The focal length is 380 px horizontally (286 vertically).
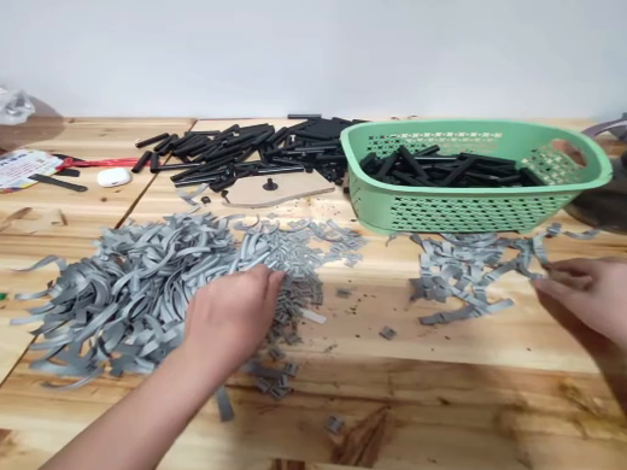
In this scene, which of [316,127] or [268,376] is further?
[316,127]

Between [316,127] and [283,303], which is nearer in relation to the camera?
[283,303]

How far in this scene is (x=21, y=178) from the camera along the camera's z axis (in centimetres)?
57.4

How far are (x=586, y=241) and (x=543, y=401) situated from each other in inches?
10.53

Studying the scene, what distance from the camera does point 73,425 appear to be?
0.317 meters

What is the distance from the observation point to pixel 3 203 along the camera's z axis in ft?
1.714

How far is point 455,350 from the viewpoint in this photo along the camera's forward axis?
1.268 feet

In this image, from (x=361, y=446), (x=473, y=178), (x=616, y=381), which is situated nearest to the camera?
(x=361, y=446)

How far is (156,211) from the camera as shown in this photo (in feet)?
1.695

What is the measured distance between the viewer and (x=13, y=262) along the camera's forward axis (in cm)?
43.4

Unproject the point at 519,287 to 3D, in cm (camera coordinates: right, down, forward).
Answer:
(21.6, 6.9, 44.7)

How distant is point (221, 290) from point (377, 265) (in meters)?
0.207

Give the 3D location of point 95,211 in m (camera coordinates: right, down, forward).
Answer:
(-0.318, -0.044, 0.510)

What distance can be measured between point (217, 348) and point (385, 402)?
0.507 feet

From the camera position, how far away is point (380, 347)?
1.258 feet

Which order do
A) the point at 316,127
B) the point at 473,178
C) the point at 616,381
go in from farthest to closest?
the point at 316,127, the point at 473,178, the point at 616,381

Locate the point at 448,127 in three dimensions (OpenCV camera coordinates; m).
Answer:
(0.189, -0.203, 0.533)

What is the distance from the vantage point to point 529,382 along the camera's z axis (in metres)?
0.369

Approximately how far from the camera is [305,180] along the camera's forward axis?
57.0cm

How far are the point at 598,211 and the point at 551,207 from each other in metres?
0.122

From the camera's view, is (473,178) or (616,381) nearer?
(616,381)

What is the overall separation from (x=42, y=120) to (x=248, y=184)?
603 mm

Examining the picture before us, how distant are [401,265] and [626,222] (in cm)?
29.8
